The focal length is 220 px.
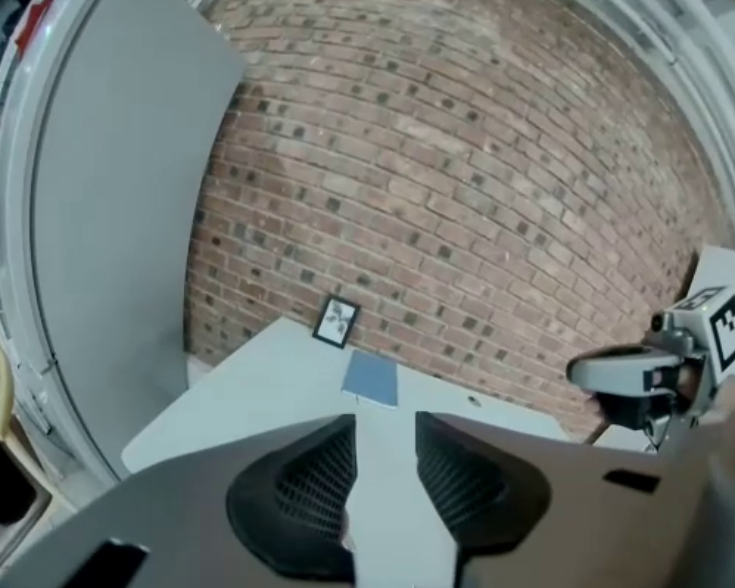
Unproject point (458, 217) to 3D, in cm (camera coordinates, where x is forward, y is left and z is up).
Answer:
(61.1, -26.5, 23.0)

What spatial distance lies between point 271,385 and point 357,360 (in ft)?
0.90

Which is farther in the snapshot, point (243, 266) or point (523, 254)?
point (243, 266)

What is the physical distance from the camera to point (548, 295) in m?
0.63

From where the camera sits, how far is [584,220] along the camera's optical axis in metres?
0.55

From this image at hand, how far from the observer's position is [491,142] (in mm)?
540

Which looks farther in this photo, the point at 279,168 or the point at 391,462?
the point at 279,168

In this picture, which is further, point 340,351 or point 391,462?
point 340,351

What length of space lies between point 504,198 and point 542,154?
21.2cm

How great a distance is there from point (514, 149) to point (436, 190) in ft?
0.94

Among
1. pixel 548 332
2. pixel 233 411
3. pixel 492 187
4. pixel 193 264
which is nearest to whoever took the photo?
pixel 233 411

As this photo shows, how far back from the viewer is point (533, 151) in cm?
52.4

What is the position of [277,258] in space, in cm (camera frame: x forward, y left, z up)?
(70.0, 29.0, 11.6)

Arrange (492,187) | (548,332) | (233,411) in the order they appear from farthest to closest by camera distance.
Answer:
(548,332), (492,187), (233,411)

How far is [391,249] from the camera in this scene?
0.66m

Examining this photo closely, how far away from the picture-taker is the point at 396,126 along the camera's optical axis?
56.4 cm

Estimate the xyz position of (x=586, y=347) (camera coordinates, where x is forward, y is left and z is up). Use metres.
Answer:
(0.656, -0.902, -0.204)

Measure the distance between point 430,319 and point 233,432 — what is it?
23.74 inches

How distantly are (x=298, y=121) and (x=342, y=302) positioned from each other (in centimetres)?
58.3

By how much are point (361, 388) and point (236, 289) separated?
0.56m

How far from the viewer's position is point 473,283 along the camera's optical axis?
653mm

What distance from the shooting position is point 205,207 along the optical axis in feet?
2.22

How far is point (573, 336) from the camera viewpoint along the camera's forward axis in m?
0.65
